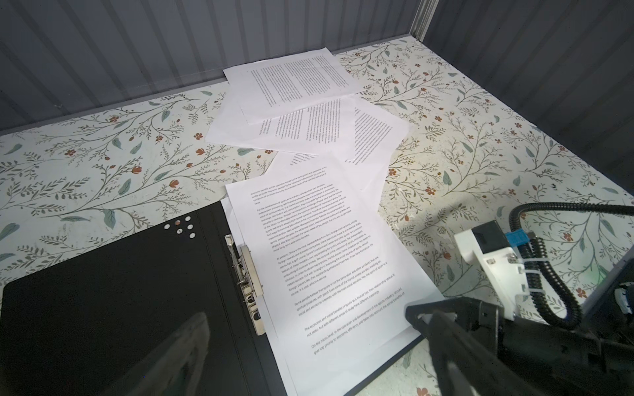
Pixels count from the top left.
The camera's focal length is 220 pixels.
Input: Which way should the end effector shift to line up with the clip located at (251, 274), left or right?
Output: left
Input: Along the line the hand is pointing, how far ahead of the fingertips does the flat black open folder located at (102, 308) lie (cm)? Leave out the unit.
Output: 13.4
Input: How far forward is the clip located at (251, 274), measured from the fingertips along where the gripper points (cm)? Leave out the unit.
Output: 15.9
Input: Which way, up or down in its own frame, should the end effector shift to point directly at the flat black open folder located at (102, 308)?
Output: down
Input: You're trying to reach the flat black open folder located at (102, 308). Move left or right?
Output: left
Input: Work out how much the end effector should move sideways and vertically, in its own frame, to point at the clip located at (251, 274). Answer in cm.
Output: 8.4 to the left; 12.7 down
